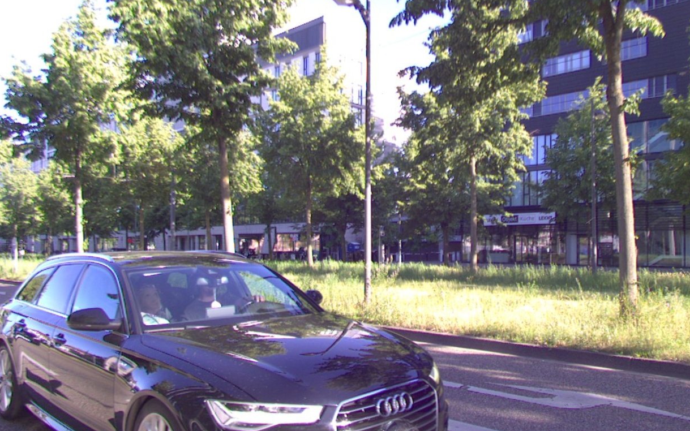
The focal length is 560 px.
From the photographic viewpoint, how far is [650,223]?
1589 inches

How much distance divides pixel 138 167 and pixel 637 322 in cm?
3935

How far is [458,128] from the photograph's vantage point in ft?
84.9

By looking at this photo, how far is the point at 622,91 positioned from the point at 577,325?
10.5 feet

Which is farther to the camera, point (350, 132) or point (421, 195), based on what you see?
point (421, 195)

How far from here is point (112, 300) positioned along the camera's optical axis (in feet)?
15.7

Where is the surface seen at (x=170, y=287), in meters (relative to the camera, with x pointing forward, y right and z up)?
(5.35, -1.59, -0.65)

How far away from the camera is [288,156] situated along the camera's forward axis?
30.7 meters

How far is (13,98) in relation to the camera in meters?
20.5

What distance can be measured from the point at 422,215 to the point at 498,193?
5.25 metres

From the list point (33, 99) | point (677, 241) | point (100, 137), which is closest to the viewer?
point (33, 99)

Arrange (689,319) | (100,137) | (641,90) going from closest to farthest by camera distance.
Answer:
(689,319)
(641,90)
(100,137)

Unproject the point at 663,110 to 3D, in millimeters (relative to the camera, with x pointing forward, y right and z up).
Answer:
(39935, 23485, 7554)

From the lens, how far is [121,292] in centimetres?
487

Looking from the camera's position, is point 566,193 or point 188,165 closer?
point 566,193

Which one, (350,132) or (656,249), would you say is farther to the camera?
(656,249)

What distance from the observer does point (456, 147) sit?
76.2 ft

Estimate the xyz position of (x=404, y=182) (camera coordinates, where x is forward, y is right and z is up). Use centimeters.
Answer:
(3548, 383, 203)

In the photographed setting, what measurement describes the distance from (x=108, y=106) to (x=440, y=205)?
21.9 meters

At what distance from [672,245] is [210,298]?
45387 mm

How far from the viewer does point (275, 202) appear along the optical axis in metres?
45.4

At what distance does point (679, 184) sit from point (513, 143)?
8.20 m

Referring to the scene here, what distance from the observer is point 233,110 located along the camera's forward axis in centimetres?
1440
